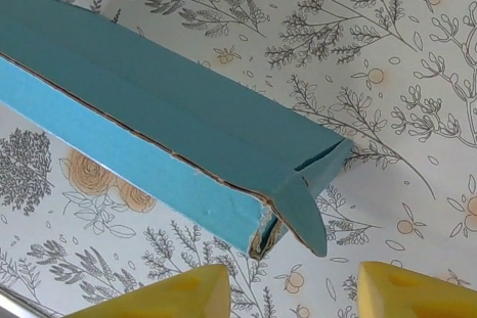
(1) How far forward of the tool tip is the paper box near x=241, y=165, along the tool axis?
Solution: Something like 1.9 cm.
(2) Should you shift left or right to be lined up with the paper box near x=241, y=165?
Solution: Pretty sure it's left.
